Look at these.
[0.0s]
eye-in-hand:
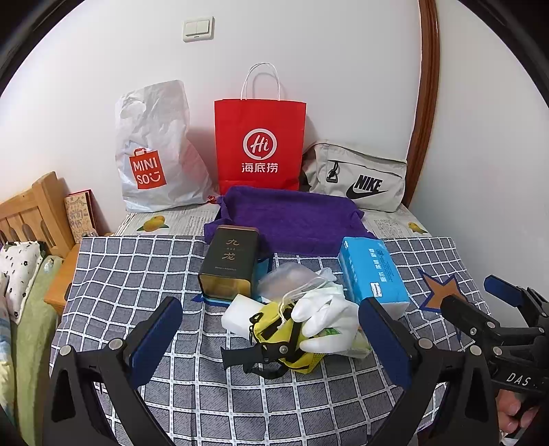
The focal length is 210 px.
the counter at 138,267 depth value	35.3 centimetres.
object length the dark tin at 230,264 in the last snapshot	13.3 centimetres.
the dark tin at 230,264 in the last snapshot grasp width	8.0 centimetres.
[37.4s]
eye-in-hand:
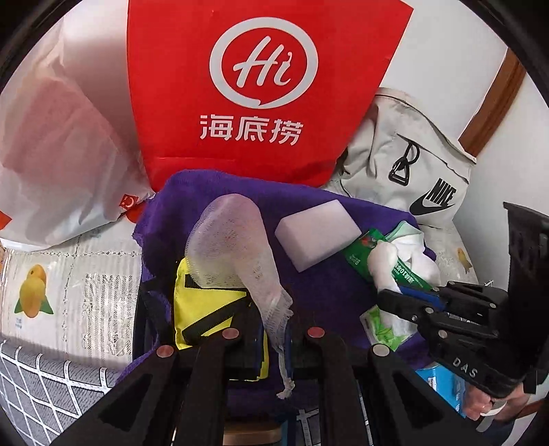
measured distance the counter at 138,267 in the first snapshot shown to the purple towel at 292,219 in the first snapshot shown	36.7 centimetres.
